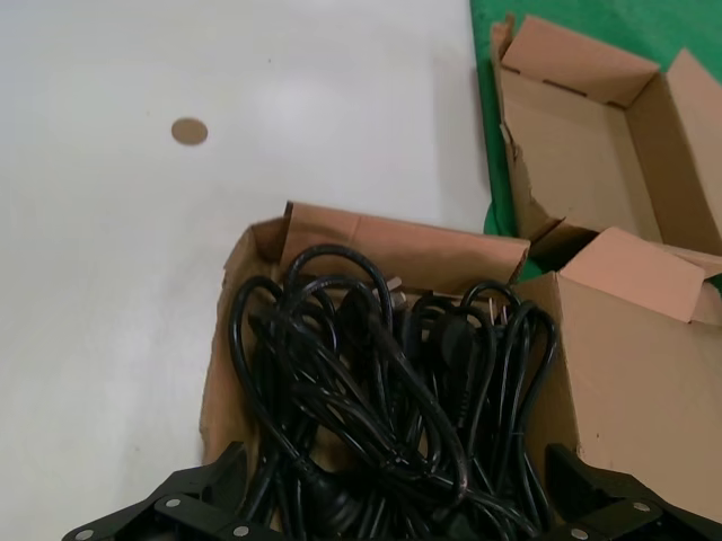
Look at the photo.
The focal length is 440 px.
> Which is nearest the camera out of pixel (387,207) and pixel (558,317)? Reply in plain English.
Pixel (558,317), I think.
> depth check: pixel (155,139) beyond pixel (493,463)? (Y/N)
Y
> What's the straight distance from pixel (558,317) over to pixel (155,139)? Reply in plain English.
Best guess: 320 mm.
